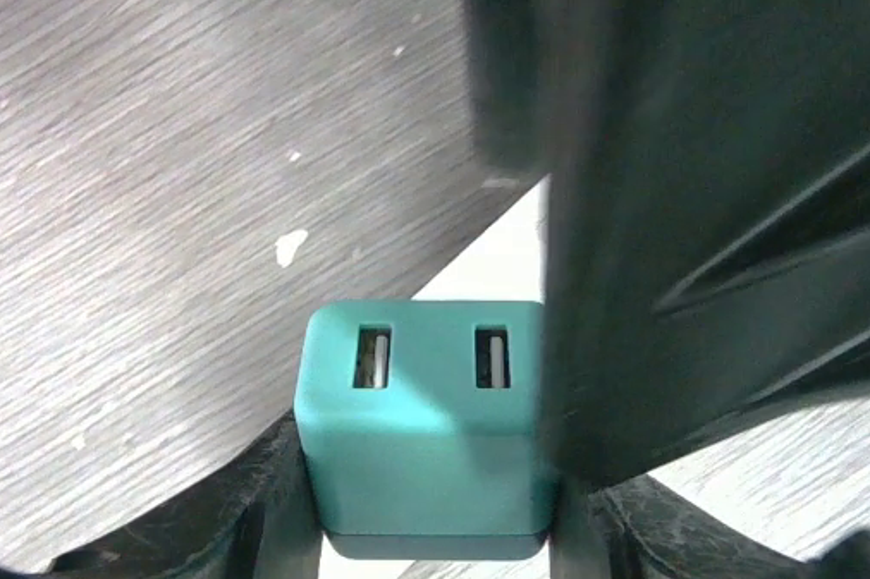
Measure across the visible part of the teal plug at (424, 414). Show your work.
Actual span ~ 4.4 cm
Edge pixels: (424, 301), (424, 559)
Span in pixels = 559 - 301 = 258 px
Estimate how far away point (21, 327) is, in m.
0.21
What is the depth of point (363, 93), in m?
0.22
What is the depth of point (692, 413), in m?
0.08
